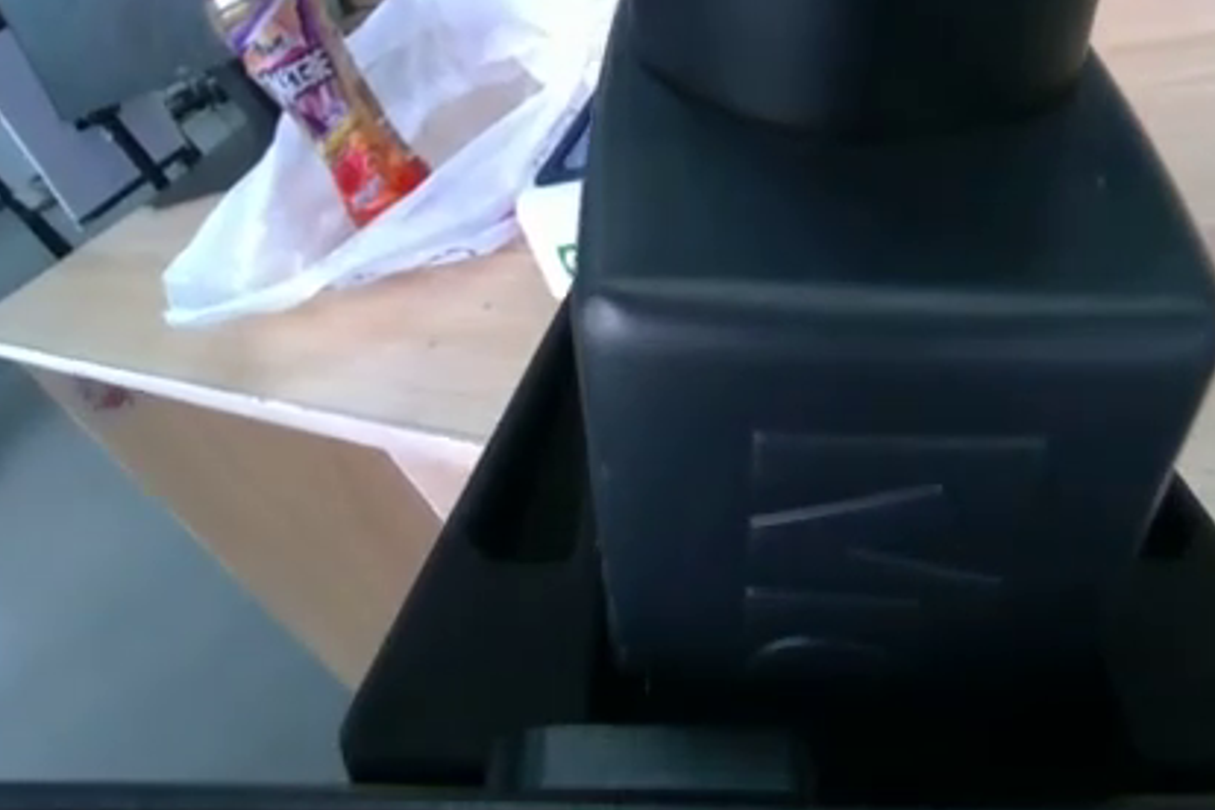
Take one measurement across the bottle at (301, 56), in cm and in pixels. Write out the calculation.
Physical span ~ 5.8 cm
Opposite edges: (263, 85), (339, 30)
Span in pixels = sqrt((339 - 263)**2 + (85 - 30)**2) = 94 px
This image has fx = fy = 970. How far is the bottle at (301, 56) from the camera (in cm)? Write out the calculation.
Distance = focal length * physical span / span in pixels = 970 * 5.8 / 94 = 59.9 cm
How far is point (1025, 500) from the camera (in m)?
0.061
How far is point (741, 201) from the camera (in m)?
0.060
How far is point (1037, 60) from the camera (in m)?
0.063
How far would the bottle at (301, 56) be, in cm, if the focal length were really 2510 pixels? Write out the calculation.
Distance = focal length * physical span / span in pixels = 2510 * 5.8 / 94 = 154.9 cm
